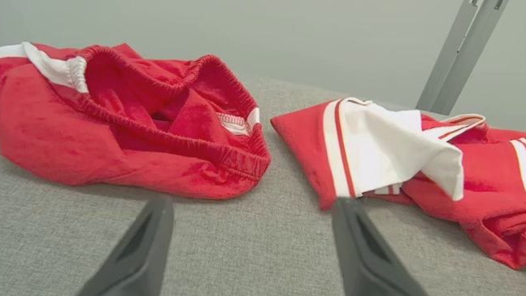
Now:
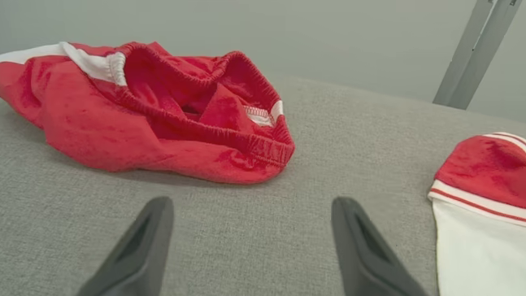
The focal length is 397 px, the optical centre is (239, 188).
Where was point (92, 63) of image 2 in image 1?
[52, 66]
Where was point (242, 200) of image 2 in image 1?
[213, 217]
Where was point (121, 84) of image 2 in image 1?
[82, 90]
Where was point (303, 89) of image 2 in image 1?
[283, 94]
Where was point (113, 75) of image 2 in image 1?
[74, 80]
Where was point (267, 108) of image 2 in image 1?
[244, 116]
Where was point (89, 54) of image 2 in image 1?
[49, 57]
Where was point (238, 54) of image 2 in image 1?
[212, 58]
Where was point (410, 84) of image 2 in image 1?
[393, 87]
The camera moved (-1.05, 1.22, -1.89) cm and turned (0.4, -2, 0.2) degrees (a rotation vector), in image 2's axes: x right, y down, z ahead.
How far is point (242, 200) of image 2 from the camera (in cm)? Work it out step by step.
In image 1: (213, 217)
Lens distortion: small
Without the rotation = (213, 217) rotated by (-0.4, 2, -0.2) degrees = (227, 220)
Parallax in y = 220 − 200 = 20 px
Pixels from centre = 220 − 188 = 32 px
Depth = (focal length × move down − pixels from centre × move ahead) / parallax = (397 × 1.22 − 32 × (-1.89)) / 20 = (484.34 − (-60.48)) / 20 = 544.82 / 20 = 27.2 cm
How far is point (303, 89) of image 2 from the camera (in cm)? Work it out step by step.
In image 1: (283, 94)
Lens distortion: small
Without the rotation = (283, 94) rotated by (-0.4, 2, -0.2) degrees = (297, 96)
Parallax in y = 96 − 89 = 7 px, too small to triangulate
Depth by eye ≈ 46.4 cm
